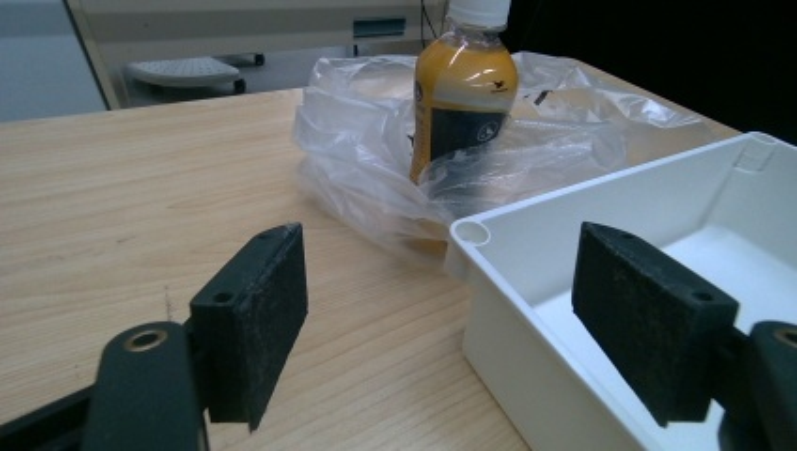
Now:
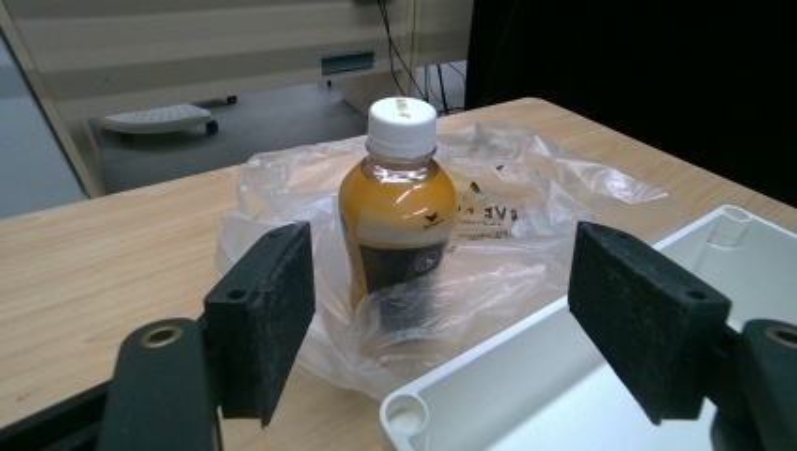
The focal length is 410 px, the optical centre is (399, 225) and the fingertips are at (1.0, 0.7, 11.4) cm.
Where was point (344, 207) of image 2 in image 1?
[422, 75]
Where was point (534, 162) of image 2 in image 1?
[573, 93]
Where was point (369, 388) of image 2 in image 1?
[438, 218]
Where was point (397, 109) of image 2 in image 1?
out of view
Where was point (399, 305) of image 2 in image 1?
[462, 163]
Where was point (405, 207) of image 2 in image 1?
[478, 68]
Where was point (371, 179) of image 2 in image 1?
[449, 45]
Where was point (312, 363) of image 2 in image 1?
[387, 201]
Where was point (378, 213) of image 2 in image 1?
[454, 75]
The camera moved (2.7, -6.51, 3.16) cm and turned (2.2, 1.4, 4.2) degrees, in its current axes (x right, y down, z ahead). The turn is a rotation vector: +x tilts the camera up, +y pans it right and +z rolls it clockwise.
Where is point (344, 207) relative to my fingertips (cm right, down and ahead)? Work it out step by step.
Same point in image 1: (422, 75)
Lens distortion: small
Corrected for the turn = (422, 75) rotated by (-2.2, -1.4, -4.2) degrees = (401, 92)
Shift in y = 92 - 207 = -115 px
Pixels from centre = 92 - 225 = -133 px
Depth = (focal length * move down - pixels from centre * move ahead) / shift = (410 * (-6.51) - (-133) * 3.16) / (-115) = (-2669.1 - (-420.28)) / (-115) = -2248.82 / (-115) = 19.6 cm
Right of the camera = (x - centre x) * depth / focal length = (344 - 399) * 19.6 / 410 = -2.6 cm
Down from the camera = (y - centre y) * depth / focal length = (207 - 225) * 19.6 / 410 = -0.9 cm
From the fingertips = (right, down, depth) - fingertips = (-2.6, -0.9, 19.6) - (1.0, 0.7, 11.4) = (-3.6, -1.6, 8.2) cm
Between the fingers? no
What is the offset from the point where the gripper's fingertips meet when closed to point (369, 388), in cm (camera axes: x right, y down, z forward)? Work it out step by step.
Same point in image 1: (438, 218)
Lens distortion: small
Corrected for the turn = (438, 218) rotated by (-2.2, -1.4, -4.2) degrees = (428, 231)
Shift in y = 231 - 388 = -157 px
Pixels from centre = 231 - 225 = 6 px
Depth = (focal length * move down - pixels from centre * move ahead) / shift = (410 * (-6.51) - 6 * 3.16) / (-157) = (-2669.1 - 18.96) / (-157) = -2688.06 / (-157) = 17.1 cm
Right of the camera = (x - centre x) * depth / focal length = (369 - 399) * 17.1 / 410 = -1.3 cm
Down from the camera = (y - centre y) * depth / focal length = (388 - 225) * 17.1 / 410 = 6.8 cm
From the fingertips = (right, down, depth) - fingertips = (-1.3, 6.8, 17.1) - (1.0, 0.7, 11.4) = (-2.3, 6.1, 5.7) cm
Between the fingers? no
